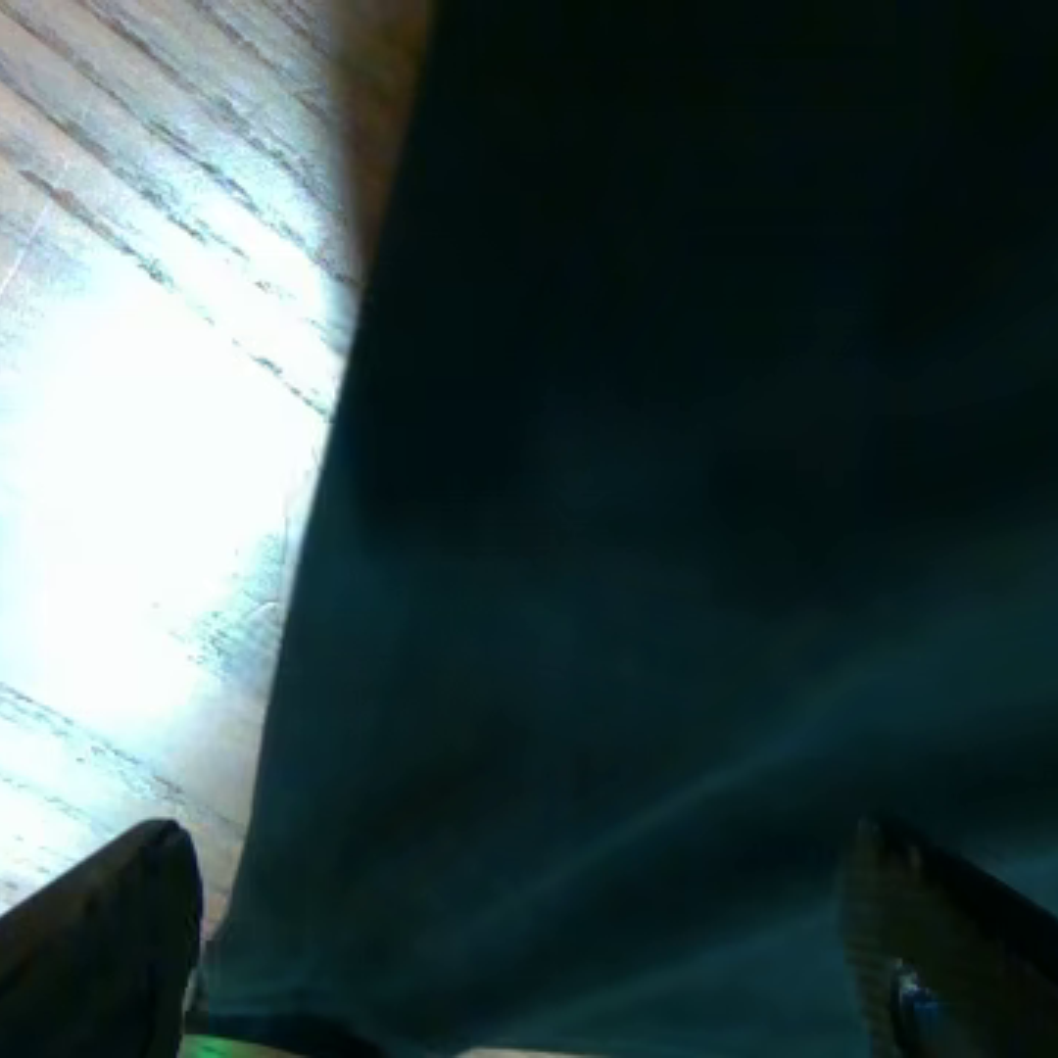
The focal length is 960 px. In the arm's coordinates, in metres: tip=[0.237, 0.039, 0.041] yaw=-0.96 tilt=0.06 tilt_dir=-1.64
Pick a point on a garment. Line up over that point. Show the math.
Garment: at (889, 483)
Where the gripper would land: (499, 578)
Error right in the picture ~ 0.055 m
Error up in the picture ~ 0.016 m
Picture right, in the arm's axes = (cos(yaw), sin(yaw)) = (cos(-0.96), sin(-0.96)) = (0.574, -0.819)
Picture up, in the arm's axes = (-sin(yaw), cos(yaw)) = (0.819, 0.574)
Move = error right * picture right + error up * picture up = 0.055 * (0.574, -0.819) + 0.016 * (0.819, 0.574) = (0.045, -0.036) m
New position = tip + move = (0.237, 0.039) + (0.045, -0.036) = (0.282, 0.003) m
Length of the move = sqrt(0.045**2 + (-0.036)**2) = 0.058 m
Already lined up (within 0.02 m)? 0.058 >= 0.02, so no
